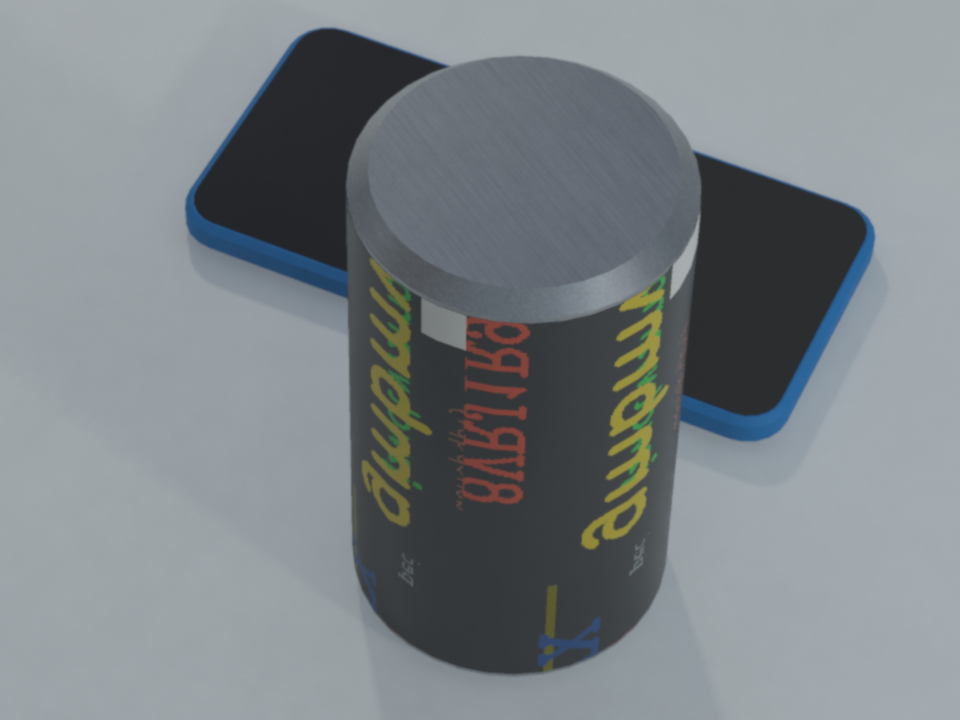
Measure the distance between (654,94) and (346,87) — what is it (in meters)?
0.073

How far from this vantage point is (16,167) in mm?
825

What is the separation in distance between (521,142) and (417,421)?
5.7 cm

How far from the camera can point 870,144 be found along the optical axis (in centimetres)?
83.4

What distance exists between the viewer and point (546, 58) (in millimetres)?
681

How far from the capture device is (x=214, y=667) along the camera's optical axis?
29.08 inches

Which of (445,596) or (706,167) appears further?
(706,167)

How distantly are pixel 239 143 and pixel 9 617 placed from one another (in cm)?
13.4

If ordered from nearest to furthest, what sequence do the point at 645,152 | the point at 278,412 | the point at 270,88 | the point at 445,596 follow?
the point at 645,152, the point at 445,596, the point at 278,412, the point at 270,88

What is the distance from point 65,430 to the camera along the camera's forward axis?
77.7 cm

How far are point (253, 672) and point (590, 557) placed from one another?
0.259ft

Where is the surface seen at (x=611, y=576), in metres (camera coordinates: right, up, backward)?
(0.026, -0.043, -0.718)

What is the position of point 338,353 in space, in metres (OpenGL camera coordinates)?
(-0.031, 0.001, -0.792)

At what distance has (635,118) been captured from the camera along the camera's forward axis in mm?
672

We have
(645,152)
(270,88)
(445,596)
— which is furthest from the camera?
(270,88)

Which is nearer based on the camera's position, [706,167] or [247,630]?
[247,630]

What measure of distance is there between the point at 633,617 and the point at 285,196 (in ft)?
0.453

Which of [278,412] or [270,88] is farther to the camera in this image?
[270,88]

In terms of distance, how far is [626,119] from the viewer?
26.43 inches

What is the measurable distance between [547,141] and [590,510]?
2.98 inches

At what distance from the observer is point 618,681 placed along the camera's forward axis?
0.738 metres

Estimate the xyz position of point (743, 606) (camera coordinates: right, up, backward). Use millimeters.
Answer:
(55, -52, -751)

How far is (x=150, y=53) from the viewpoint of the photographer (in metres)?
0.849
